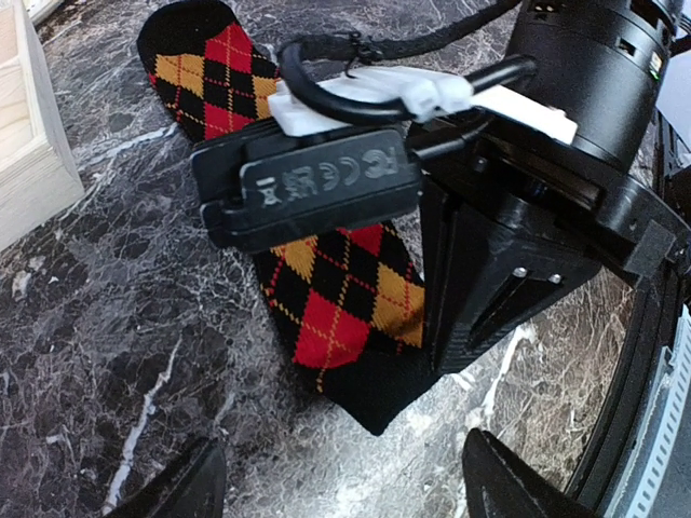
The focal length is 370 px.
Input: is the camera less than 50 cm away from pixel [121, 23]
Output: yes
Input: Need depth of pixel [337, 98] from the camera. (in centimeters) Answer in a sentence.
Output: Pixel [337, 98] appears at a camera distance of 6.6 cm.
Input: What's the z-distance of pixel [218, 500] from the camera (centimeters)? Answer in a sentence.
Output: Pixel [218, 500] has a depth from the camera of 8.4 cm.
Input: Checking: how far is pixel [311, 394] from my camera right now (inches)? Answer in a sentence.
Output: In camera coordinates, pixel [311, 394] has a depth of 6.6 in.
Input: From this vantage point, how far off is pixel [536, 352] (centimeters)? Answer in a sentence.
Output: In camera coordinates, pixel [536, 352] has a depth of 20.4 cm.
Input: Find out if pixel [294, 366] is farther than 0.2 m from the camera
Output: no
